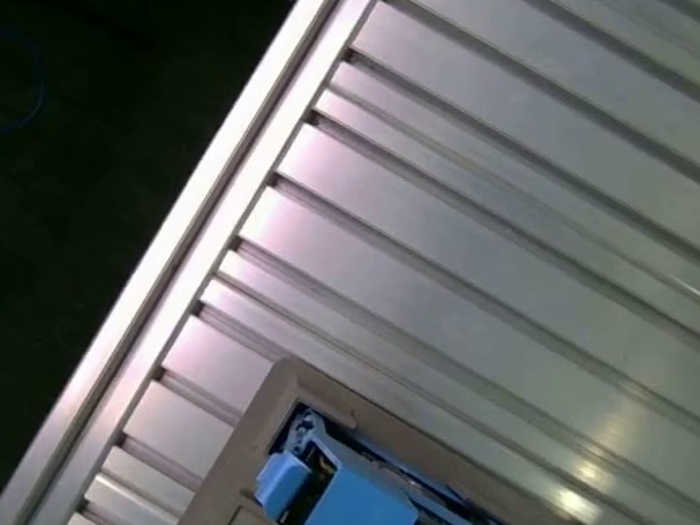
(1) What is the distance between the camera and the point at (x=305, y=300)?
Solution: approximately 13.3 inches
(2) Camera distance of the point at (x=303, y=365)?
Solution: approximately 12.9 inches
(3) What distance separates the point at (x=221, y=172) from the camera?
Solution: approximately 13.5 inches
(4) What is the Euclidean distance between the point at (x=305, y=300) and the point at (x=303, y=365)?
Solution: approximately 1.4 inches
